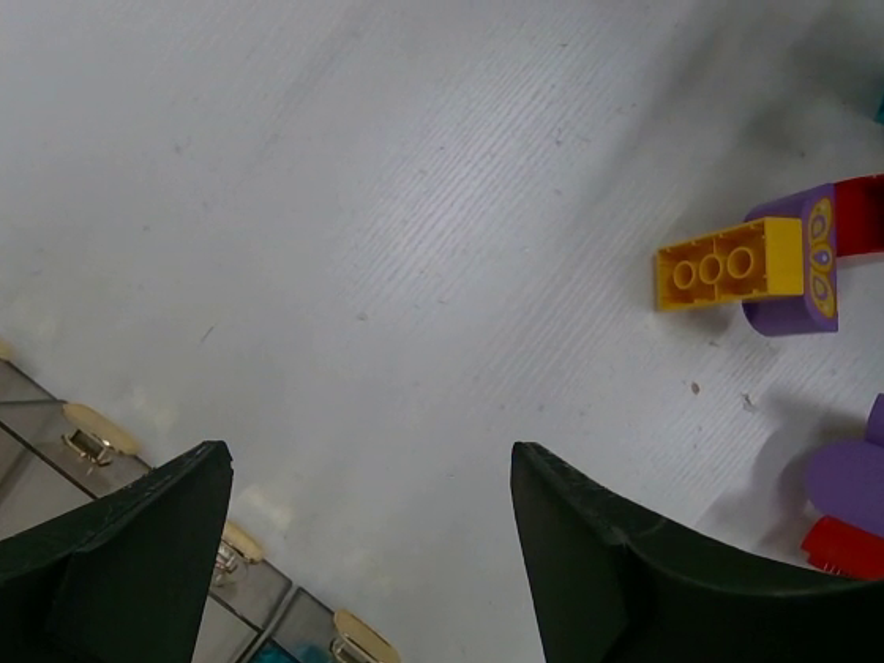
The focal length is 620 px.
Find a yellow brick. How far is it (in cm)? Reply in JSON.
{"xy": [752, 261], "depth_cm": 25.6}
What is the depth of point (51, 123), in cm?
32.6
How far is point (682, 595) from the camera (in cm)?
6.1
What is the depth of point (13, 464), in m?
0.33
